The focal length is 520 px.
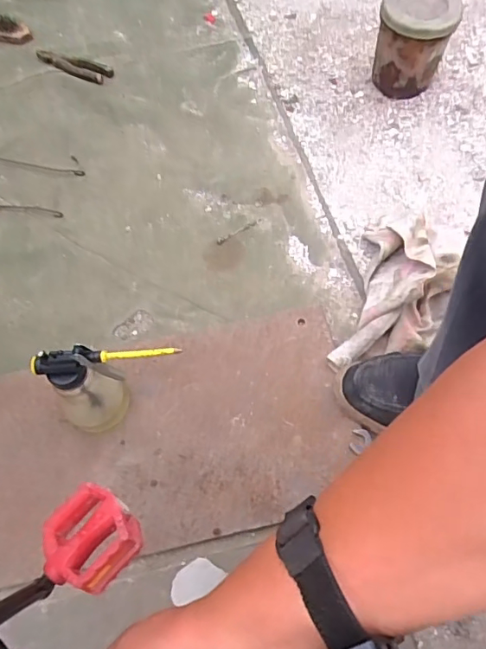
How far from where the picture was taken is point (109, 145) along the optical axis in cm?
88.1

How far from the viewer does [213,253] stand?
75.9cm

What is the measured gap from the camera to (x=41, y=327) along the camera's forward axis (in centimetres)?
71.6

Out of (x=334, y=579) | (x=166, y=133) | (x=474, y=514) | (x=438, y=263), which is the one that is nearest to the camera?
(x=474, y=514)

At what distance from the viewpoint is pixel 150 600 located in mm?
567

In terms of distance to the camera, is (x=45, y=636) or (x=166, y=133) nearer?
(x=45, y=636)

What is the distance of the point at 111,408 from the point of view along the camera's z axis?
0.642 meters

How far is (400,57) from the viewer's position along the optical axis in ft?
2.739

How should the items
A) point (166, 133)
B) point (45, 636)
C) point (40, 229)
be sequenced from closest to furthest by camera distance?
point (45, 636), point (40, 229), point (166, 133)

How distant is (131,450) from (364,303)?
36.7cm

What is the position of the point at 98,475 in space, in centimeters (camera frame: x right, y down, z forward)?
(-17.3, 18.0, 61.5)

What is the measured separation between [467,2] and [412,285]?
2.335 feet

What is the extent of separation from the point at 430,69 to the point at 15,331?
777mm

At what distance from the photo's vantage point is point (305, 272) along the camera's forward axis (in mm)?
739

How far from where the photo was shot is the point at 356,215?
2.657ft

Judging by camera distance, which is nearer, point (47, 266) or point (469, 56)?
point (47, 266)

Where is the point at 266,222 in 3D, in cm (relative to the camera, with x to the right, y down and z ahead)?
(3.6, -15.6, 79.1)

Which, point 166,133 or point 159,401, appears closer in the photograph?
point 159,401

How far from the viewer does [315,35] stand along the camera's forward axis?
1.009 metres

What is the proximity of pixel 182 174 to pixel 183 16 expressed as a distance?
1.415ft

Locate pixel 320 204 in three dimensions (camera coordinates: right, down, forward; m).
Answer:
(0.122, -0.189, 0.812)

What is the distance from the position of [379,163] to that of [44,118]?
0.581m

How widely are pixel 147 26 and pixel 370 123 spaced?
0.494m
